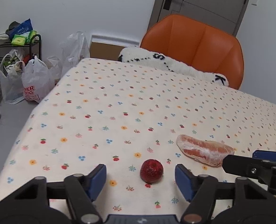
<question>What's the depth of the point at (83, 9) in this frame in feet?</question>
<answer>4.4ft.</answer>
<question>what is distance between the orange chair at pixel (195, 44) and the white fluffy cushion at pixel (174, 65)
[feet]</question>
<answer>0.6ft.</answer>
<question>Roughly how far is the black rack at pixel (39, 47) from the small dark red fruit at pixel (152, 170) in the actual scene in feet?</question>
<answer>5.8ft.</answer>
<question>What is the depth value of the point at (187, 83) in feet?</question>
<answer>1.4ft.</answer>
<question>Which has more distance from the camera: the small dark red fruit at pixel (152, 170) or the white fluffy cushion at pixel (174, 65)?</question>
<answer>The white fluffy cushion.</answer>
